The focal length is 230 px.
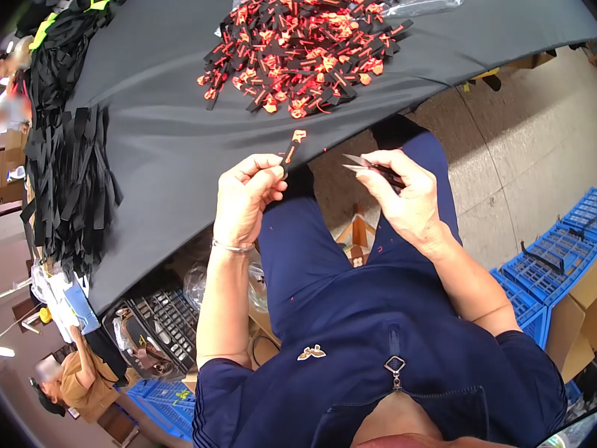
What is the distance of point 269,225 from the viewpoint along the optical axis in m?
0.420

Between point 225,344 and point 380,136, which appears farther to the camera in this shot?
point 380,136

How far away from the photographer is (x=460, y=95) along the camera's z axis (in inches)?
31.18

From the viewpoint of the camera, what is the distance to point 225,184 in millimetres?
264

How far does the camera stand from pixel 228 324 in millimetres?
295

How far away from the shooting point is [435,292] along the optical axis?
0.981 ft

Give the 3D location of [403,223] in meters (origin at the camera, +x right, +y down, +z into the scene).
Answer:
(0.116, 0.000, 0.237)

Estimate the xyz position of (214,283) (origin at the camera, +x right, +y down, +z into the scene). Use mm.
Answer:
(-106, 75, 270)

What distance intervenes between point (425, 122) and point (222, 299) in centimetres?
106.8

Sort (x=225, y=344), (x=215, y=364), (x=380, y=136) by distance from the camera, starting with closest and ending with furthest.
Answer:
(x=215, y=364) < (x=225, y=344) < (x=380, y=136)

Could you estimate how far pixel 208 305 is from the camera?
0.934 feet

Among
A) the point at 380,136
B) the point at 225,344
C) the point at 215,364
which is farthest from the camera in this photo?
the point at 380,136

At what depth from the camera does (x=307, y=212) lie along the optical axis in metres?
0.425

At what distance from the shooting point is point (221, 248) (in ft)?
0.835

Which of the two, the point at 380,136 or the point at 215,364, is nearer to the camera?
the point at 215,364

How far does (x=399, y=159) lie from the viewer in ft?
0.728

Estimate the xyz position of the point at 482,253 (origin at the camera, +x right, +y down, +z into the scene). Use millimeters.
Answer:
(971, 163, 919)

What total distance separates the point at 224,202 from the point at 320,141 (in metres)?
0.146

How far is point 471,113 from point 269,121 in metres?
1.104

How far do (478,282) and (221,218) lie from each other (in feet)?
1.158

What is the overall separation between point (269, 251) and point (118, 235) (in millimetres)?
386

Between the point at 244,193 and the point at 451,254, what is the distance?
0.257 meters
